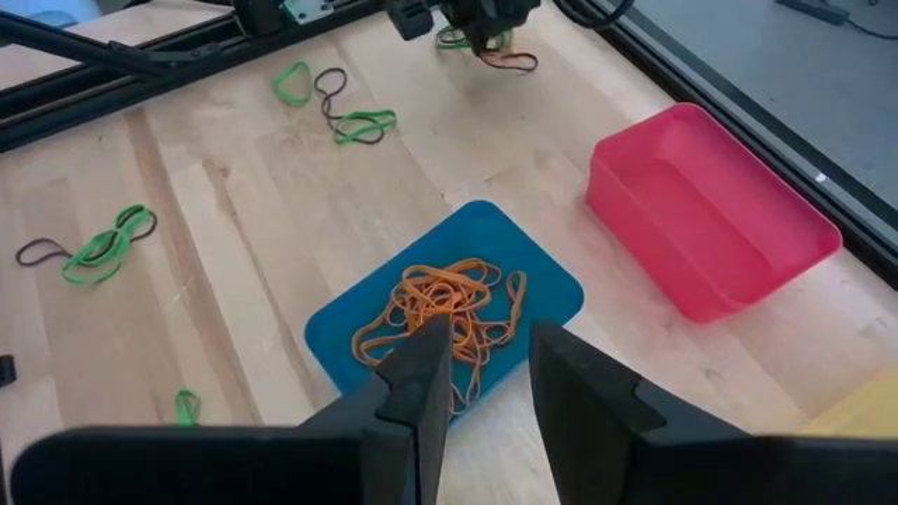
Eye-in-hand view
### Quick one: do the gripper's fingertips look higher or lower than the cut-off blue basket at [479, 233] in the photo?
lower

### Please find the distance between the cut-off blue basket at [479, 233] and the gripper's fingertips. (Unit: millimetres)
302 mm

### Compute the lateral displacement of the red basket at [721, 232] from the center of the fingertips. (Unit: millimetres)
right 252 mm

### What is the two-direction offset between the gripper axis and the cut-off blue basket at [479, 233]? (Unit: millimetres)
right 14 mm, down 71 mm

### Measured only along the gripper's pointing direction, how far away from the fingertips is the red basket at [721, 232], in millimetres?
325 mm

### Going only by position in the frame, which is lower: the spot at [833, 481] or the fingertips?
the spot at [833, 481]

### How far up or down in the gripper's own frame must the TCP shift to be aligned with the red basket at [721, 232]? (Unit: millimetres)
down 79 mm

